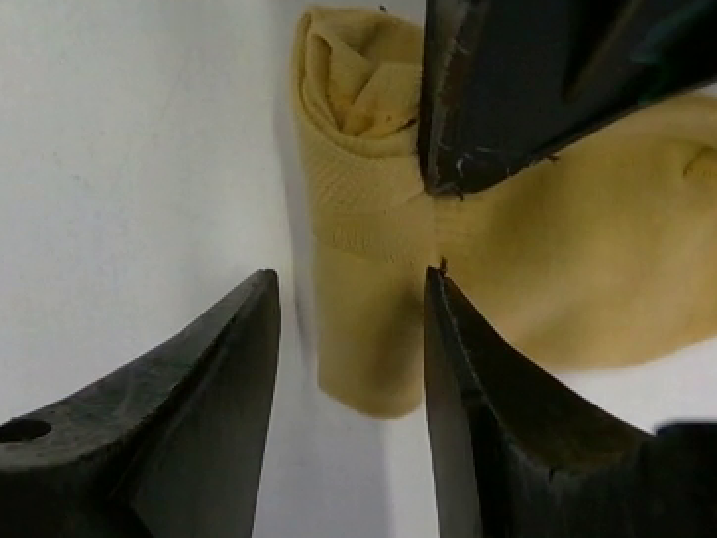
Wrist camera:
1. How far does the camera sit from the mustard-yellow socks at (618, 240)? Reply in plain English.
Somewhere near 16.9 cm.
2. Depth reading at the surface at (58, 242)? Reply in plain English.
Around 15.9 cm.
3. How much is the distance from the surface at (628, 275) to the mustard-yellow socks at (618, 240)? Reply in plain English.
About 0.9 cm.
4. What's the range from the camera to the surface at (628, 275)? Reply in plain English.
It's 17.2 cm away.
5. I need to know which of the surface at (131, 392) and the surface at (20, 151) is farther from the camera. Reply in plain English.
The surface at (20, 151) is deeper.
